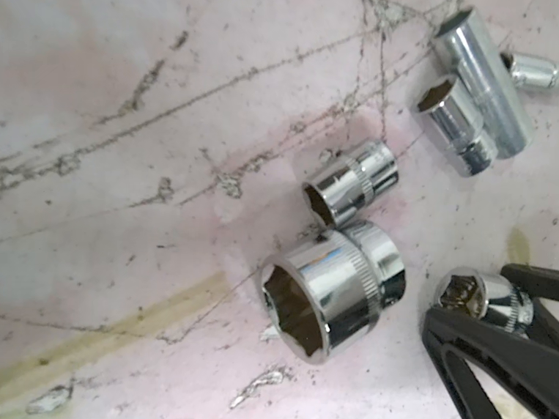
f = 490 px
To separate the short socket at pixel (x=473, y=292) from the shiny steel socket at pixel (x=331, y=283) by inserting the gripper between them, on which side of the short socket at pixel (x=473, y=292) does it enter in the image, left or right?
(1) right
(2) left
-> (2) left
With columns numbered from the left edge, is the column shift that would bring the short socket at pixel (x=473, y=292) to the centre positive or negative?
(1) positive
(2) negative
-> (2) negative
